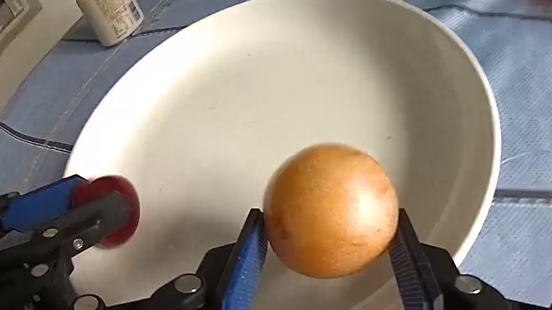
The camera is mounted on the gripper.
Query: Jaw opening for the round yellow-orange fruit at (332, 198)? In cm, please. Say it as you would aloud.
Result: Four centimetres
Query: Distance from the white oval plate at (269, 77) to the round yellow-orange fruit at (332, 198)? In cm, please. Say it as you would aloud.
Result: Sixteen centimetres
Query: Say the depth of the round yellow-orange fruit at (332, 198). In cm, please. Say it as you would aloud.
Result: Ten centimetres
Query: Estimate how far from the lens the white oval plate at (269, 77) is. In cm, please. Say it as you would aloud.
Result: Twenty-four centimetres
